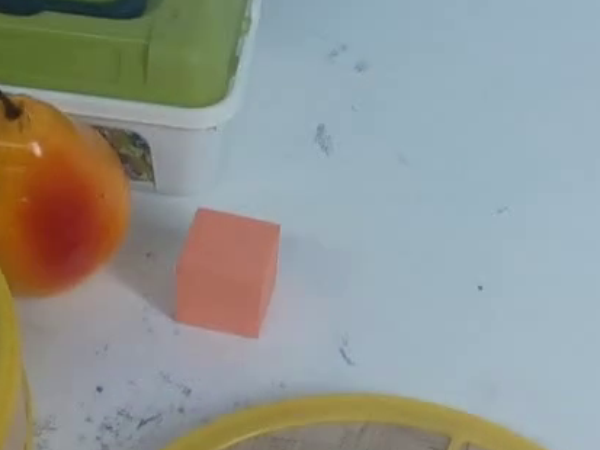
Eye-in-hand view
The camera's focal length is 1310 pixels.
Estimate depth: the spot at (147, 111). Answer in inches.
It's 22.1 inches away.
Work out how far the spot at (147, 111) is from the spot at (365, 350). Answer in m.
It's about 0.138 meters.
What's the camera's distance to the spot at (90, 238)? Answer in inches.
20.9 inches or so.
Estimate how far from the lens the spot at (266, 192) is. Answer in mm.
618 millimeters from the camera.
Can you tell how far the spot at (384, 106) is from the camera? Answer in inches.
Roughly 26.4 inches.
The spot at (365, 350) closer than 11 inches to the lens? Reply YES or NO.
NO.
